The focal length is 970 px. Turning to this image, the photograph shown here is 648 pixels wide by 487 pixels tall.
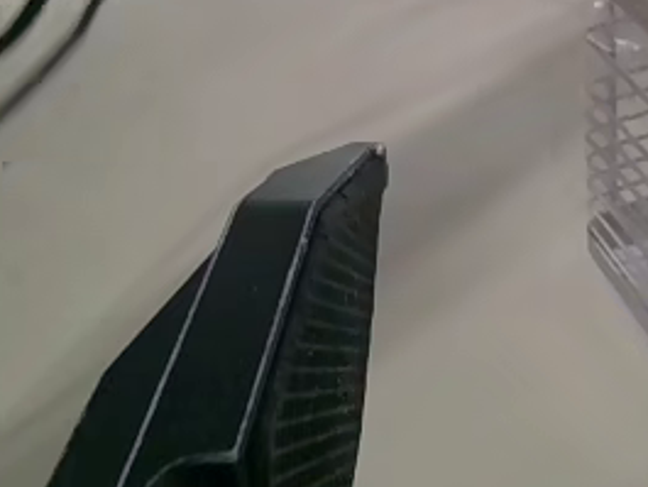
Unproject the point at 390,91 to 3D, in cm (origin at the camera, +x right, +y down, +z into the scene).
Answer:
(3.3, -7.6, 48.2)

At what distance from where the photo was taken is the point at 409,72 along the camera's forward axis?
19.42 inches

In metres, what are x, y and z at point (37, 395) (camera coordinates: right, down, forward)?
(-0.102, 0.054, 0.376)

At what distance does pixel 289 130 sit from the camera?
1.544 feet

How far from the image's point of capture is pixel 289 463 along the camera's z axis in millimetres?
68

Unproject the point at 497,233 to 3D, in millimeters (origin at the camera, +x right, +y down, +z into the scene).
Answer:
(71, -4, 392)

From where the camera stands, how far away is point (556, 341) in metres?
0.345

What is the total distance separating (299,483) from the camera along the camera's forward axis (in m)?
0.070

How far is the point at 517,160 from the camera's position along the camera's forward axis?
0.423 metres

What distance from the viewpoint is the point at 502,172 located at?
1.376 ft

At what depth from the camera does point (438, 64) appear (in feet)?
1.625

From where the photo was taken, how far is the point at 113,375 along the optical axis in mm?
70
